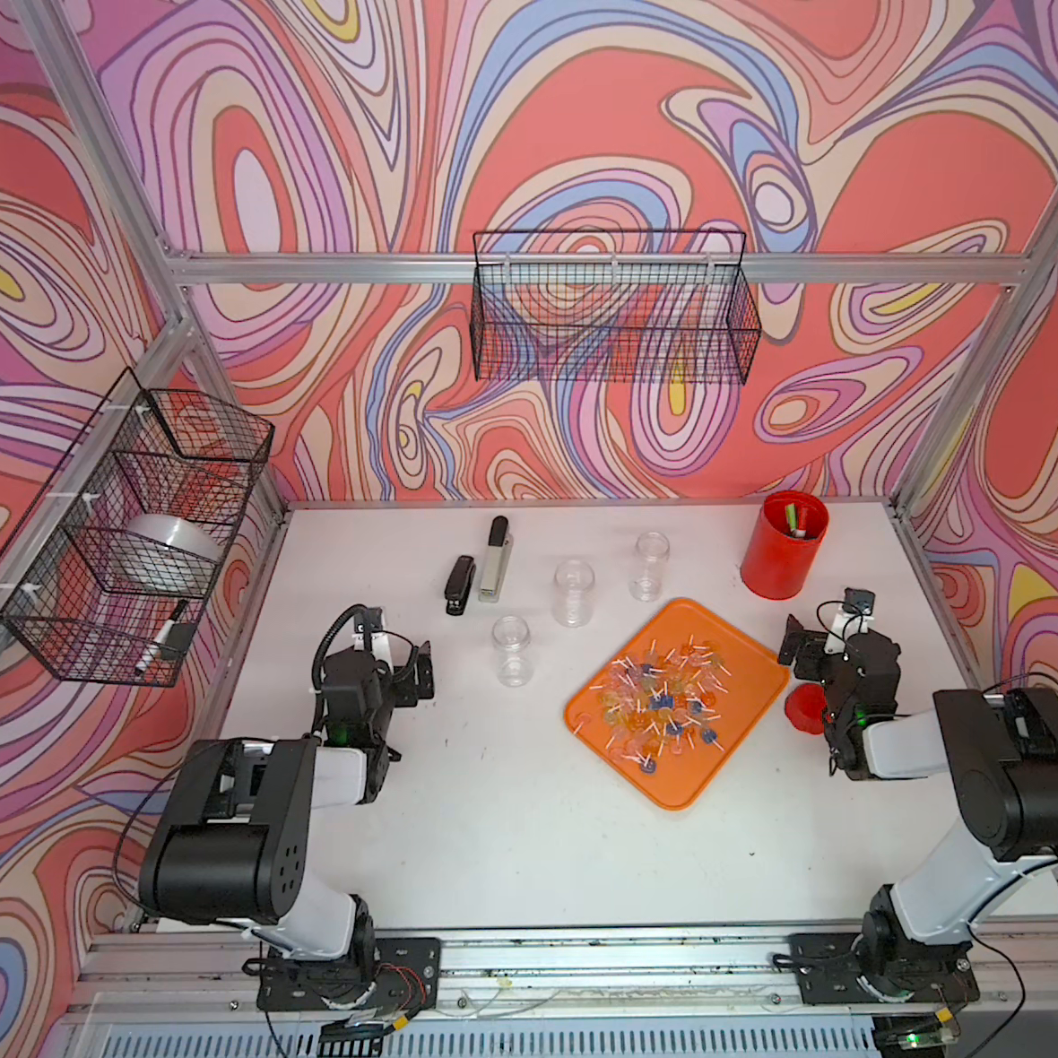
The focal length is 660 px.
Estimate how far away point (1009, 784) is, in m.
0.484
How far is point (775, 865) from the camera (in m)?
0.835
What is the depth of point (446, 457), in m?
1.187
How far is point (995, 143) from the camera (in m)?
0.810
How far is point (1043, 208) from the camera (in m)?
0.864
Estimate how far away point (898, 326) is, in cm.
101.1
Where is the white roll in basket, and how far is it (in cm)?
(151, 550), 71.1 cm
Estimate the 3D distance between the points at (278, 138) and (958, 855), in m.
1.064
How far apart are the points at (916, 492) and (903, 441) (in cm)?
11.0
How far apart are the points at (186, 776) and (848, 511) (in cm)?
113.9
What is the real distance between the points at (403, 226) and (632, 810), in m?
0.846
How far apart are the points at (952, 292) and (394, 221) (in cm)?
80.5
